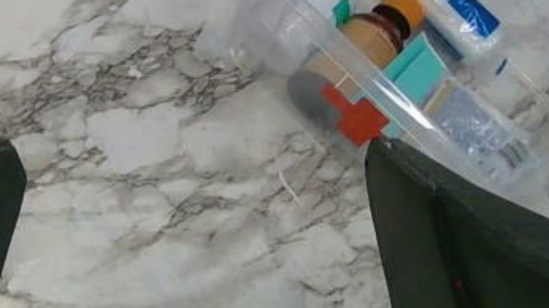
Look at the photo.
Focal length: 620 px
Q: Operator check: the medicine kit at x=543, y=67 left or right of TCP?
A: Right
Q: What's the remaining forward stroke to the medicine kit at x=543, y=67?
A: 20.4 centimeters
